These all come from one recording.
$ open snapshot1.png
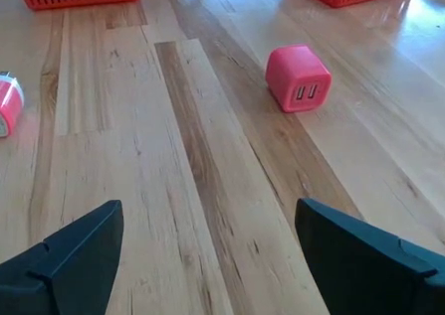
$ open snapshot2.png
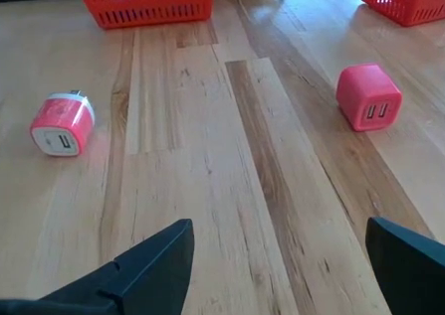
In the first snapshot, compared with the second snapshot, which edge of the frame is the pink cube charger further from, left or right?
Right.

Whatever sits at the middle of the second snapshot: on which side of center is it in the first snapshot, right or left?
Left.

